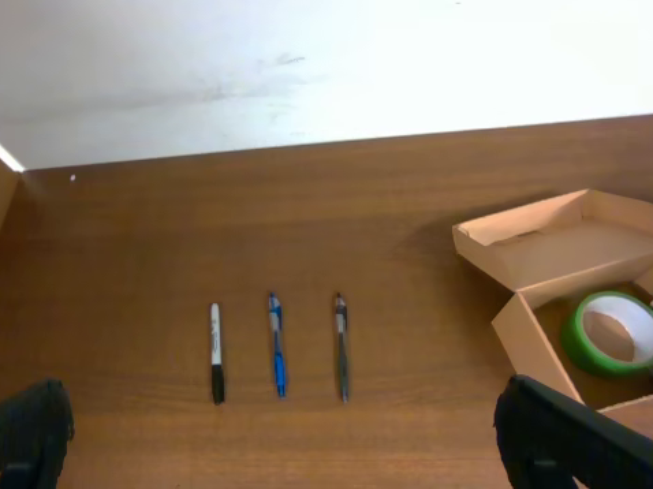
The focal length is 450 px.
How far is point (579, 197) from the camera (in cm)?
60.4
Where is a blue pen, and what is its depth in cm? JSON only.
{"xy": [275, 302], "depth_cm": 61.6}
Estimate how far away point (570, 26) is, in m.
0.561
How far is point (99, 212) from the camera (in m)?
0.738
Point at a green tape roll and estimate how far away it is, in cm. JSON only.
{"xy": [620, 306], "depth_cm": 50.1}
